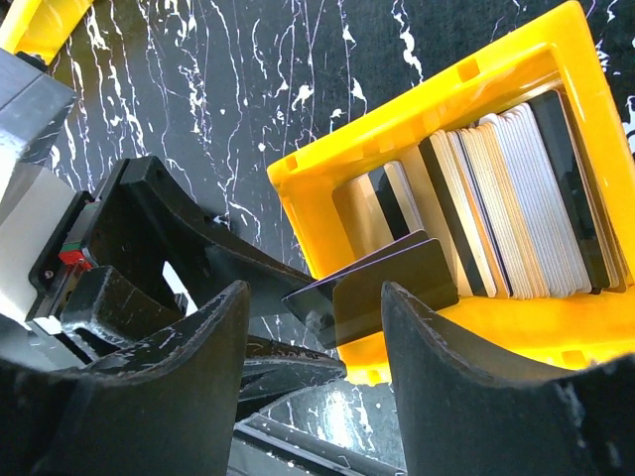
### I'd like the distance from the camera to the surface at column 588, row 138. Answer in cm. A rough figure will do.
12 centimeters

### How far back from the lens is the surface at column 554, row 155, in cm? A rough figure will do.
16 centimeters

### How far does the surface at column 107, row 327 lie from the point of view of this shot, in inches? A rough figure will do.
5 inches

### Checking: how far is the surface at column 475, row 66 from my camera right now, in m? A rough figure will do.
0.13 meters

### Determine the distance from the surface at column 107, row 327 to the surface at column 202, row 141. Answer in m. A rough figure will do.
0.25 meters

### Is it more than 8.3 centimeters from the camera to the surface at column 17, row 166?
Yep

